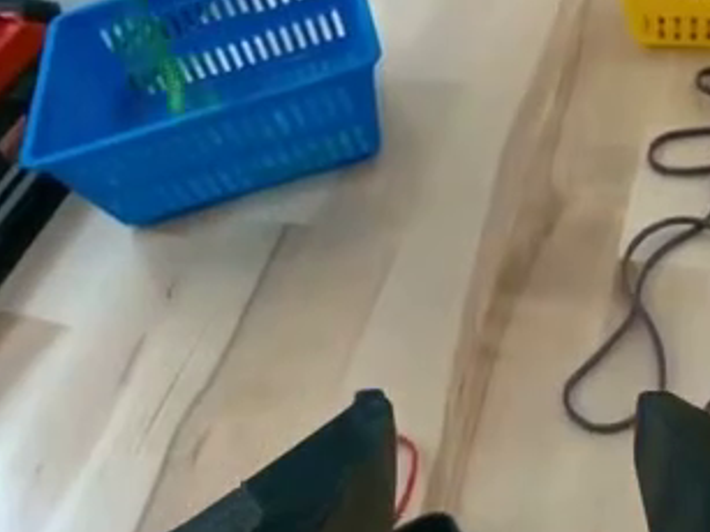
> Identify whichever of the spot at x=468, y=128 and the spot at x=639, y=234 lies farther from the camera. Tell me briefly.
Probably the spot at x=468, y=128.
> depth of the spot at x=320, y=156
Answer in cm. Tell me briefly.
About 34.0 centimetres.
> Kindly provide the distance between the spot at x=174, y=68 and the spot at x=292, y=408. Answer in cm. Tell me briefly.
21.4 centimetres
